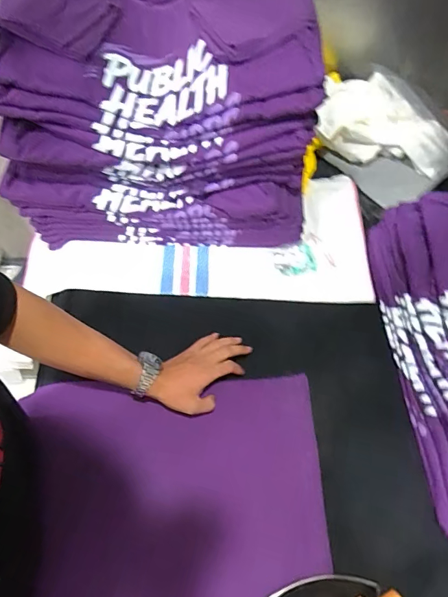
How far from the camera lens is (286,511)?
56.3cm

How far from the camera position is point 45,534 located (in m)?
0.540

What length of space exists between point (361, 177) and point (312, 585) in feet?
2.504

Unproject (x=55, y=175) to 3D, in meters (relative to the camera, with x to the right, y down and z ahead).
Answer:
(-0.294, -0.215, 0.701)

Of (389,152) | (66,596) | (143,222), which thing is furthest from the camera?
(389,152)

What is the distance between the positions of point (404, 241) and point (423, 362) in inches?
8.39

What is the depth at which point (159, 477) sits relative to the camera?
0.591m

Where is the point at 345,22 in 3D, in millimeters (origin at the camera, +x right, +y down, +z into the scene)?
(272, -622, 926)

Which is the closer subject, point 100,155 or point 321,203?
point 100,155

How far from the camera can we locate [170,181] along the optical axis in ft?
2.361

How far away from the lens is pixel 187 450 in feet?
1.997

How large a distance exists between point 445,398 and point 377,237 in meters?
0.336

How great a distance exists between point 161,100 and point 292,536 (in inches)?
26.94

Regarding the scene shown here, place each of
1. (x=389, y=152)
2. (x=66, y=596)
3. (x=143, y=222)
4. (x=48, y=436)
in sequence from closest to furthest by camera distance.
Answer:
(x=66, y=596)
(x=48, y=436)
(x=143, y=222)
(x=389, y=152)

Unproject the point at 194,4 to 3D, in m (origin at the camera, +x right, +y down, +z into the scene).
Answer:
(-0.052, -0.508, 0.705)

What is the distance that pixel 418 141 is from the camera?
85.0cm

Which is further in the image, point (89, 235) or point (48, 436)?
point (89, 235)

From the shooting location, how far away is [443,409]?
64.5cm

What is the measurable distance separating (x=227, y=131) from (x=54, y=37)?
277 millimetres

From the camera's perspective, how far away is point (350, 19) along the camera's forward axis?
916mm

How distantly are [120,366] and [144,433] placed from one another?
118 millimetres

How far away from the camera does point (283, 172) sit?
2.319 feet
